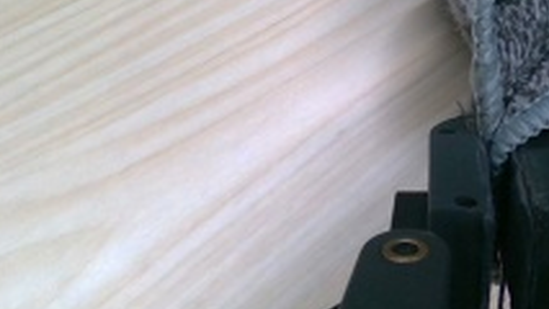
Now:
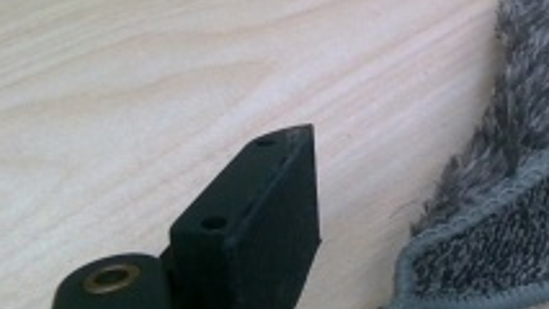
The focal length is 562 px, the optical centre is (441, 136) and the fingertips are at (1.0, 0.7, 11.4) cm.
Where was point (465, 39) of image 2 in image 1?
[335, 159]
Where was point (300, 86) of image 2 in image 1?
[145, 248]
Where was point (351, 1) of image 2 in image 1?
[205, 133]
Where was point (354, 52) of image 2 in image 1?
[208, 196]
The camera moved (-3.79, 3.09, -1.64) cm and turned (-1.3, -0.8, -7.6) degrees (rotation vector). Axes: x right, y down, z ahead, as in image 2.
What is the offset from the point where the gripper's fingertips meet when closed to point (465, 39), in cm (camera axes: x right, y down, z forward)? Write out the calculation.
Match in image 1: (335, 159)
Lens distortion: small
With the camera's turn undone = (335, 159) rotated by (1.3, 0.8, 7.6) degrees = (342, 133)
Disparity in x = 342 - 465 = -123 px
Pixels from centre = 342 - 441 = -99 px
Depth = (focal length × move right - pixels from centre × move ahead) / disparity = (562 × (-3.79) - (-99) × (-1.64)) / (-123) = (-2129.98 - 162.36) / (-123) = -2292.34 / (-123) = 18.6 cm
Right of the camera = (x - centre x) × depth / focal length = (465 - 441) × 18.6 / 562 = 0.8 cm
Down from the camera = (y - centre y) × depth / focal length = (39 - 136) × 18.6 / 562 = -3.2 cm
From the fingertips = (right, down, depth) - fingertips = (0.8, -3.2, 18.6) - (1.0, 0.7, 11.4) = (-0.2, -3.9, 7.2) cm
Between the fingers? no
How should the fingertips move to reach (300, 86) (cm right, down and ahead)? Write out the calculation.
Match in image 1: (145, 248)
Lens distortion: small
With the camera's turn undone = (145, 248) rotated by (1.3, 0.8, 7.6) degrees = (145, 195)
Disparity in x = 145 - 300 = -155 px
Pixels from centre = 145 - 441 = -296 px
Depth = (focal length × move right - pixels from centre × move ahead) / disparity = (562 × (-3.79) - (-296) × (-1.64)) / (-155) = (-2129.98 - 485.44) / (-155) = -2615.42 / (-155) = 16.9 cm
Right of the camera = (x - centre x) × depth / focal length = (300 - 441) × 16.9 / 562 = -4.2 cm
Down from the camera = (y - centre y) × depth / focal length = (86 - 136) × 16.9 / 562 = -1.5 cm
From the fingertips = (right, down, depth) - fingertips = (-4.2, -1.5, 16.9) - (1.0, 0.7, 11.4) = (-5.2, -2.2, 5.5) cm
Between the fingers? no
